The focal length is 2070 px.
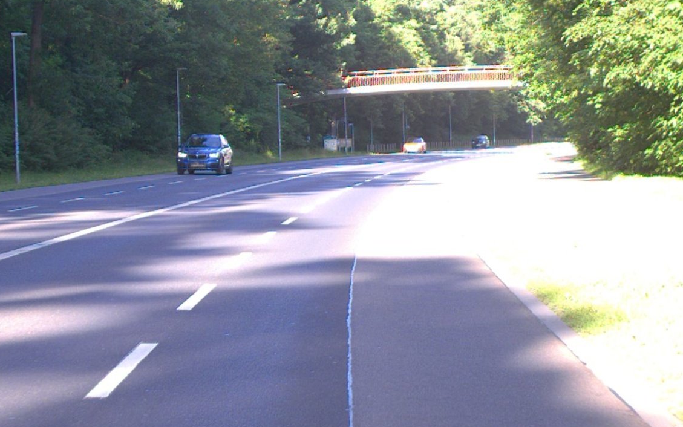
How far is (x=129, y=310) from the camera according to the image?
18300 millimetres

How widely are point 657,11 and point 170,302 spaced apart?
29.4 metres

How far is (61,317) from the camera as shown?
17.4 meters

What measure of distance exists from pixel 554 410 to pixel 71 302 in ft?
25.5

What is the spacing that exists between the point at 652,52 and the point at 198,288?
33.8m

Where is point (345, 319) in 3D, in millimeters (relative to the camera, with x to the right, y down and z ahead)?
(32, 897, 17624)

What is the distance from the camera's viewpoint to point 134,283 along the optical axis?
70.9 feet

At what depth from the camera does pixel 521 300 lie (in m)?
20.0

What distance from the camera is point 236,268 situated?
24.2 meters

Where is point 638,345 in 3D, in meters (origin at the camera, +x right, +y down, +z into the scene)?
(2.22, 0.98, 15.49)

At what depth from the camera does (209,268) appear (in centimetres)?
2408

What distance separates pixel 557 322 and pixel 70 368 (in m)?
5.41

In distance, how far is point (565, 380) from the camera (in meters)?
13.5

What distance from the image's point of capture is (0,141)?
7998cm

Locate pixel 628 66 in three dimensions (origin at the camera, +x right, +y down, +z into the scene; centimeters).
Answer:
(746, -381, 5386)

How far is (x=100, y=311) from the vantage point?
59.9 ft
